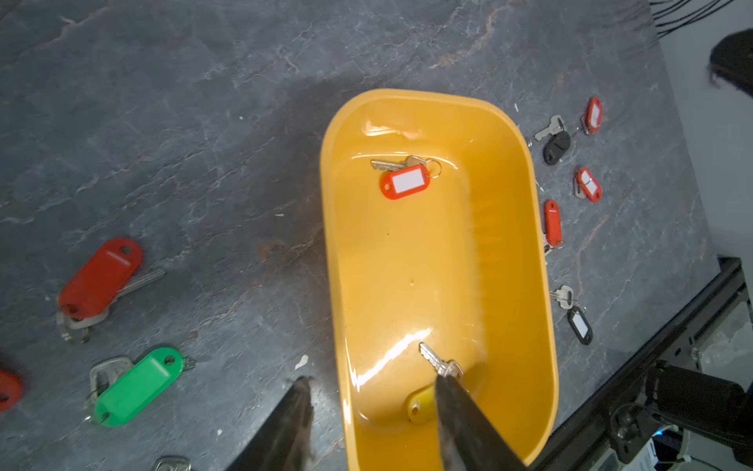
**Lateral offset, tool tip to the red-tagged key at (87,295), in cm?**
Left: 17.0 centimetres.

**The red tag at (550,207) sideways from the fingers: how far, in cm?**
Right: 20.1 centimetres.

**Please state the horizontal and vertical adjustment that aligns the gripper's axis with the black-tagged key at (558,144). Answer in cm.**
Right: 21.7 centimetres and up: 4.0 centimetres.

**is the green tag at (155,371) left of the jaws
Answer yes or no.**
Yes.

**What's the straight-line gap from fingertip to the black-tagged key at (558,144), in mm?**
340 millimetres.

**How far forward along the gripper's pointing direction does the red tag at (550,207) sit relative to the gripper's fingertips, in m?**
0.219 metres.

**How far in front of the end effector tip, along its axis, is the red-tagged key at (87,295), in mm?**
62 millimetres.

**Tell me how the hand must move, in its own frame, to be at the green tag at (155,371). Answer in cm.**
Left: 13.6 centimetres, down: 5.6 centimetres and forward: 4.9 centimetres.

